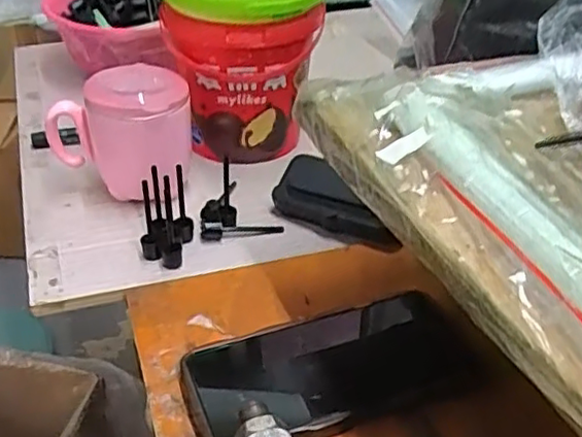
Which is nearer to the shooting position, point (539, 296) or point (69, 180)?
point (539, 296)

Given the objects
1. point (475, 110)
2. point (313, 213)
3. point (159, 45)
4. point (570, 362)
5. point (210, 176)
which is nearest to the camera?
point (570, 362)

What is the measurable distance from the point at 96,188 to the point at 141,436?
1.064 feet

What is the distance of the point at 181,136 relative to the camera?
51.3 centimetres

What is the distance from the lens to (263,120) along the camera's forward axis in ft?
1.852

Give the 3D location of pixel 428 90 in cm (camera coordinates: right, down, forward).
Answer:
(6.8, -6.4, 34.6)

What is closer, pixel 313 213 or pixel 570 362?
pixel 570 362

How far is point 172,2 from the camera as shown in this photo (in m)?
0.533

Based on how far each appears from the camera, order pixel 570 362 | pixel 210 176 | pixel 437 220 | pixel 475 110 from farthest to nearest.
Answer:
pixel 210 176 > pixel 475 110 > pixel 437 220 > pixel 570 362

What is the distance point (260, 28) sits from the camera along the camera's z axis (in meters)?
0.509

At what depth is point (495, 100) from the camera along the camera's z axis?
352 millimetres

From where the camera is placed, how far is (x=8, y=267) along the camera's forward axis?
62.05 inches

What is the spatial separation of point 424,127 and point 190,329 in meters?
0.198

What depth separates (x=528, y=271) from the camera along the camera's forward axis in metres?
0.241

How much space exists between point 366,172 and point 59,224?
11.89 inches

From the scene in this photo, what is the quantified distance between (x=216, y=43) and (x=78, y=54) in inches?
9.46

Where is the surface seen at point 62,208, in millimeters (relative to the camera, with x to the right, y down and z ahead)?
(-187, -8, 532)

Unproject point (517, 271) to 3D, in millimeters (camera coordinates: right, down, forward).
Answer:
(81, 19, 244)

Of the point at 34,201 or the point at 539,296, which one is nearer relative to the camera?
the point at 539,296

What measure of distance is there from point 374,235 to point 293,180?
0.075 meters

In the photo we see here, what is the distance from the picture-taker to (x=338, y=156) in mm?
342

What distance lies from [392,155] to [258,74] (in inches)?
9.51

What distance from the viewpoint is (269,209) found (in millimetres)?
532
